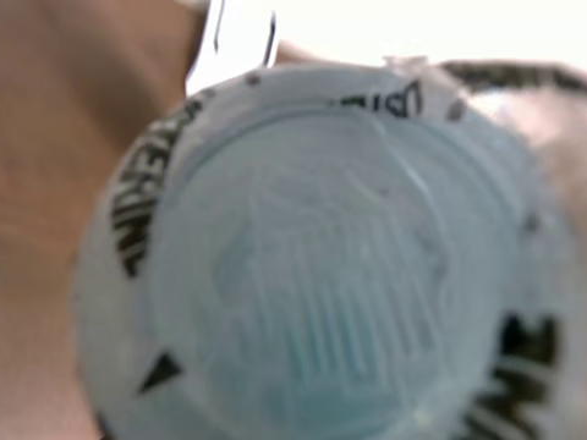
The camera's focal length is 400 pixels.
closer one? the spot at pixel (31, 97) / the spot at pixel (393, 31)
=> The spot at pixel (31, 97).
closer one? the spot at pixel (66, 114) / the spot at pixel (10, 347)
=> The spot at pixel (10, 347).
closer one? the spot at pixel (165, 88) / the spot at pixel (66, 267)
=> The spot at pixel (66, 267).
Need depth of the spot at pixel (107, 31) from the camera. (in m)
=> 0.448 meters.
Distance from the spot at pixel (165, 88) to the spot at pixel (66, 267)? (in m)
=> 0.233 meters.
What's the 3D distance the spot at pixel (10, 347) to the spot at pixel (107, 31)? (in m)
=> 0.340 meters.
